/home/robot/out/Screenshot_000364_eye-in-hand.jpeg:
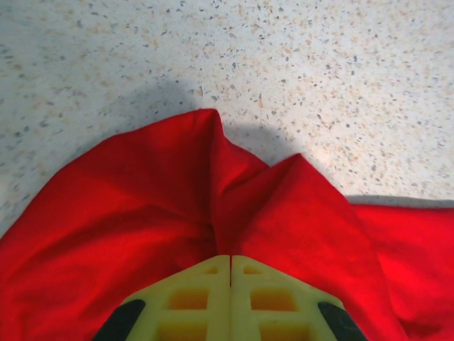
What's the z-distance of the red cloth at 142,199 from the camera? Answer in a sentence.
From where the picture was taken, the red cloth at 142,199 is about 0.152 m away.
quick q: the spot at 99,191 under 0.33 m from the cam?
yes
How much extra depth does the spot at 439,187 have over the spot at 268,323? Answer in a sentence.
The camera's distance to the spot at 439,187 is greater than its distance to the spot at 268,323 by 0.173 m.
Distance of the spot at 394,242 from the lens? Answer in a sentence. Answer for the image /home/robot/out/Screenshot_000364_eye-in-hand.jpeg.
Along the camera's viewing axis, the spot at 394,242 is 0.204 m out.
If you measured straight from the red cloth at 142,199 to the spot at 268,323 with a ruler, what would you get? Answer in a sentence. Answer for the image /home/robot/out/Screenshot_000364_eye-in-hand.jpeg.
The spot at 268,323 lies at a distance from the red cloth at 142,199 of about 0.110 m.
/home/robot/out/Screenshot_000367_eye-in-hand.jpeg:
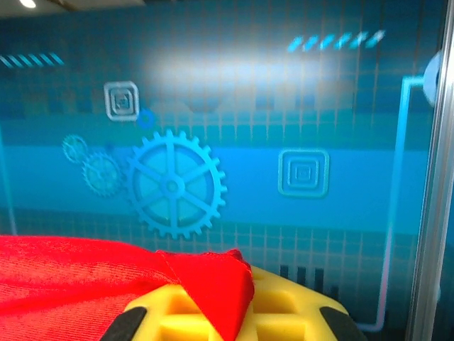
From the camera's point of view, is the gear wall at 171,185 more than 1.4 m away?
no
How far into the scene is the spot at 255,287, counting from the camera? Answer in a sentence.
The spot at 255,287 lies at roughly 0.073 m from the camera.
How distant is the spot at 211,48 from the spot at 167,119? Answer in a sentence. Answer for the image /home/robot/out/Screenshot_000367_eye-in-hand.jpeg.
The spot at 167,119 and the spot at 211,48 sit about 0.200 m from each other.
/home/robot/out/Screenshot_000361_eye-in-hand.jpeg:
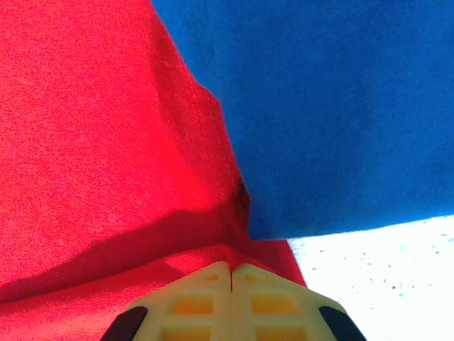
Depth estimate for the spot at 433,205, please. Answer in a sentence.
The camera sees the spot at 433,205 at a depth of 0.096 m.
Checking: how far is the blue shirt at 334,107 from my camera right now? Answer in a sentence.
The distance between the lens and the blue shirt at 334,107 is 0.081 m.
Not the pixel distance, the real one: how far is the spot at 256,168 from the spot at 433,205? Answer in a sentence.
From the spot at 256,168 to the spot at 433,205 it is 0.065 m.
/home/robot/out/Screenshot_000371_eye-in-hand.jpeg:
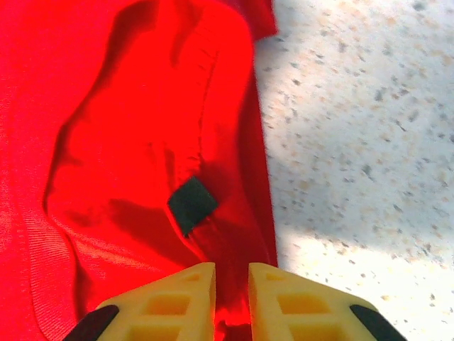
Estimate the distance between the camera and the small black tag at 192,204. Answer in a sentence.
From the lens, the small black tag at 192,204 is about 0.127 m away.
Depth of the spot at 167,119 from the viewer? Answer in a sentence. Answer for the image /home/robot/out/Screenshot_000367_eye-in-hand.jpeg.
The spot at 167,119 lies at roughly 0.690 m from the camera.
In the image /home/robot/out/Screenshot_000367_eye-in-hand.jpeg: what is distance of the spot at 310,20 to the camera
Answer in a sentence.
In camera coordinates, the spot at 310,20 has a depth of 0.583 m.
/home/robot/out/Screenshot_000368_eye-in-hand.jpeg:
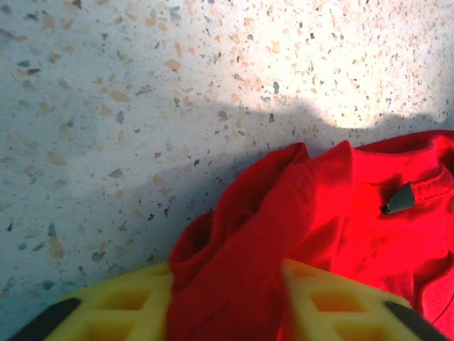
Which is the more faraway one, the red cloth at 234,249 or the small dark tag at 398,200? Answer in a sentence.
Of the red cloth at 234,249 and the small dark tag at 398,200, the one with the larger depth is the small dark tag.
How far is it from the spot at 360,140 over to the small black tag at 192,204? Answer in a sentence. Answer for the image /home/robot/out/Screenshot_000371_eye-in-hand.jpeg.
The direct distance between the spot at 360,140 and the small black tag at 192,204 works out to 0.079 m.
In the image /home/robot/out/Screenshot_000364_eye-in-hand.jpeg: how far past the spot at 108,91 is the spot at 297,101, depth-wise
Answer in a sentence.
Relative to the camera, the spot at 297,101 is deeper than the spot at 108,91 by 0.038 m.
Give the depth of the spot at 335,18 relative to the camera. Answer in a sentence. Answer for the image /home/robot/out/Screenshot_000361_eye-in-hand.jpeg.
Along the camera's viewing axis, the spot at 335,18 is 0.075 m out.
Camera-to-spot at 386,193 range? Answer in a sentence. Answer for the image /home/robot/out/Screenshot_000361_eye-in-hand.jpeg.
Relative to the camera, the spot at 386,193 sits at a depth of 0.092 m.
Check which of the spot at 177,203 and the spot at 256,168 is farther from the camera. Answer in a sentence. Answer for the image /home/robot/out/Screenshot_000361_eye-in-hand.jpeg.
Looking at the spot at 177,203 and the spot at 256,168, the one further back is the spot at 177,203.
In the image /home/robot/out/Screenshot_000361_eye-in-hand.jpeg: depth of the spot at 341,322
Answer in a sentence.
Looking through the camera, the spot at 341,322 is about 0.057 m away.
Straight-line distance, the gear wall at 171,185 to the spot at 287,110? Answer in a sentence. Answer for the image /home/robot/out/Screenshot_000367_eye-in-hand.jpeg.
The distance from the gear wall at 171,185 to the spot at 287,110 is 0.343 m.
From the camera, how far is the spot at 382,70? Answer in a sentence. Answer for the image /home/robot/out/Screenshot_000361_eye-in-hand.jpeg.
The camera sees the spot at 382,70 at a depth of 0.078 m.
